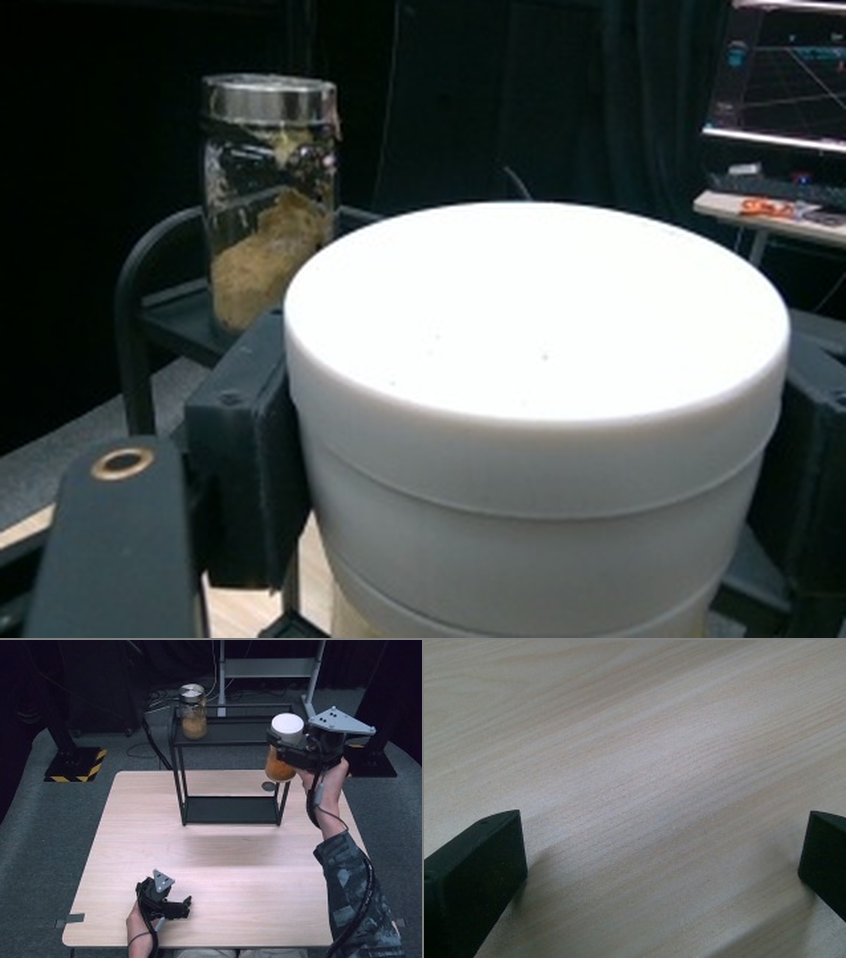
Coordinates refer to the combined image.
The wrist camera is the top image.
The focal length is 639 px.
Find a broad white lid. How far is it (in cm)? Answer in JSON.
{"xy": [536, 369], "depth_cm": 6.3}
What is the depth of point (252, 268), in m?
0.258
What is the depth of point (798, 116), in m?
1.629
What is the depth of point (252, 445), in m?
0.070
